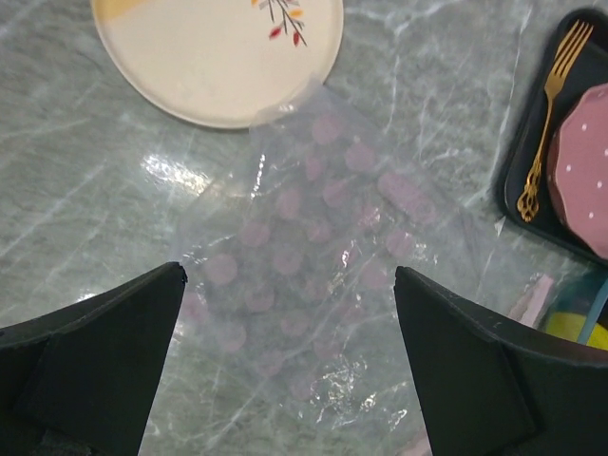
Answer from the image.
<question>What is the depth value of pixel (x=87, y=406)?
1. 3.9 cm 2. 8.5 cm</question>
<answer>2.</answer>
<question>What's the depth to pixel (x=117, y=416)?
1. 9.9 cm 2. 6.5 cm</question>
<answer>1.</answer>
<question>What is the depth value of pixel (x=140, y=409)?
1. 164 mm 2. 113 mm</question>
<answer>2.</answer>
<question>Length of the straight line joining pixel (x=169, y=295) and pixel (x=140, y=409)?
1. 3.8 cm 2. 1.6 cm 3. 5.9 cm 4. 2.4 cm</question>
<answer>1.</answer>
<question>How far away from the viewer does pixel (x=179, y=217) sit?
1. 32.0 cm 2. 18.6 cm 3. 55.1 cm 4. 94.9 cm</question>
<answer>1.</answer>
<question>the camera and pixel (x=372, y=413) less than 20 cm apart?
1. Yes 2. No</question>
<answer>2.</answer>
